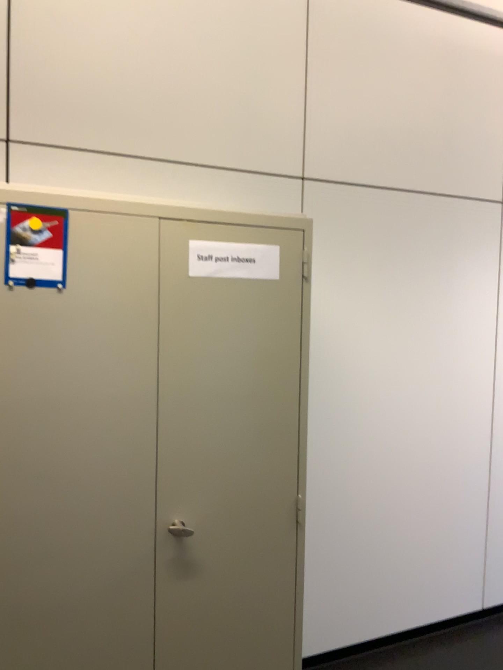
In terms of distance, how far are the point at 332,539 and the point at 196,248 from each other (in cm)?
154

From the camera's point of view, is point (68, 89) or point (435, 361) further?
point (435, 361)

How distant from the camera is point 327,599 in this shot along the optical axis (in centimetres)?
250

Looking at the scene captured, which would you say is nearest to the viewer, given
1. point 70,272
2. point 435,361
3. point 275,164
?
point 70,272

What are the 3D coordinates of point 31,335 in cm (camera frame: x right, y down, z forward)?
(-57, 2, 147)

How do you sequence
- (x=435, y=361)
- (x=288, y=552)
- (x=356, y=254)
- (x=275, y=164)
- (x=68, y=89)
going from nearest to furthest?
(x=288, y=552)
(x=68, y=89)
(x=275, y=164)
(x=356, y=254)
(x=435, y=361)

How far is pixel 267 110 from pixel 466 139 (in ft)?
3.49

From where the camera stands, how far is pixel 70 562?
1.54m

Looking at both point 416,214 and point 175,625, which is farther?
point 416,214

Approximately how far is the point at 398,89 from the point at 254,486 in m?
1.85

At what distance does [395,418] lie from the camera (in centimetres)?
262

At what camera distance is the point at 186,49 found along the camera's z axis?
211cm

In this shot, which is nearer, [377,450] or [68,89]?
[68,89]

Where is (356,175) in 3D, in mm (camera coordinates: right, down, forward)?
(461, -665, 2451)

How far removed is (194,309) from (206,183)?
0.72m

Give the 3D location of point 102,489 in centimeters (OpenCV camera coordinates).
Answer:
(-41, 45, 157)

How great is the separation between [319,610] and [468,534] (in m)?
0.90

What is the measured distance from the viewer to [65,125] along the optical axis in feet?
6.41

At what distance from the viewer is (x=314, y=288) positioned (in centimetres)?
240

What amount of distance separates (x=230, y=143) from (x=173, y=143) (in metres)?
0.24

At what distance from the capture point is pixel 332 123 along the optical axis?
7.82 ft

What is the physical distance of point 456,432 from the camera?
278 cm

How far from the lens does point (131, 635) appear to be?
1.63 meters
